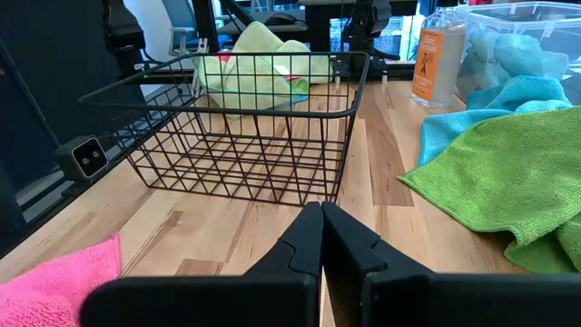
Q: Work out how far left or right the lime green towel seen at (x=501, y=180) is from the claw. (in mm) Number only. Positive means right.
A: 211
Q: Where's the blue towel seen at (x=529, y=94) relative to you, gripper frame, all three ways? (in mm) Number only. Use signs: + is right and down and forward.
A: 293, -6, 292
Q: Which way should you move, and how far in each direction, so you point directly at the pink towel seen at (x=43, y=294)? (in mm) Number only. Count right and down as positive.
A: -209, 121
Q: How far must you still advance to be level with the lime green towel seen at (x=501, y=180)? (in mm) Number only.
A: 193
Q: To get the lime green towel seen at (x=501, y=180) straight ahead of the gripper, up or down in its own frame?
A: down
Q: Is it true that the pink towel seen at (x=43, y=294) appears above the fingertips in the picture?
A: no
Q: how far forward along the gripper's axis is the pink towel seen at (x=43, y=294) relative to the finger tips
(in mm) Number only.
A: 82
